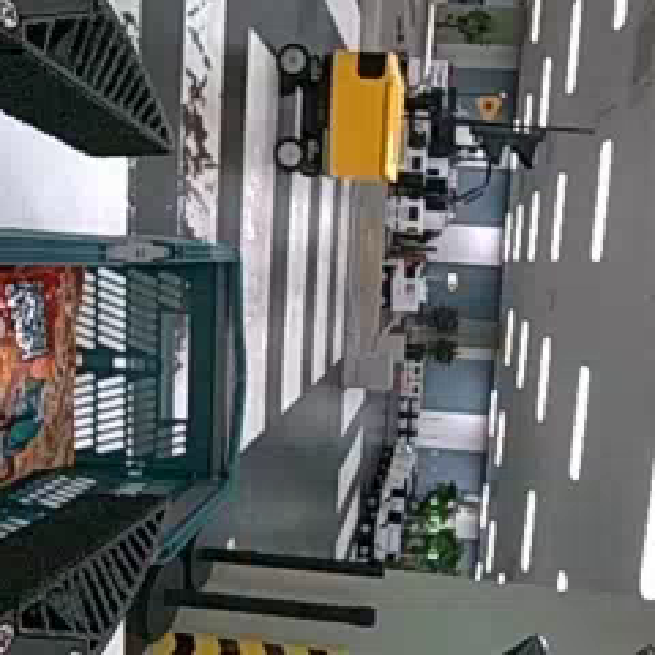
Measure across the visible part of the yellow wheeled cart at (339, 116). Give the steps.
True size: about 71.2 cm
Endpoints: (337, 177), (343, 51)
Size in pixels = sqrt((343 - 337)^2 + (177 - 51)^2) = 126 px
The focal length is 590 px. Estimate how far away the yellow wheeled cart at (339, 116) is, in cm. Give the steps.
Depth = focal length * true size / size in pixels = 590 * 71.2 / 126 = 333.4 cm
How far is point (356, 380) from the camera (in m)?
6.771
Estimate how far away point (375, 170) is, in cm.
364.3
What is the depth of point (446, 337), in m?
13.815
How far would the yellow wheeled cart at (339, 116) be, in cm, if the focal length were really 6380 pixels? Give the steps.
Depth = focal length * true size / size in pixels = 6380 * 71.2 / 126 = 3605.2 cm
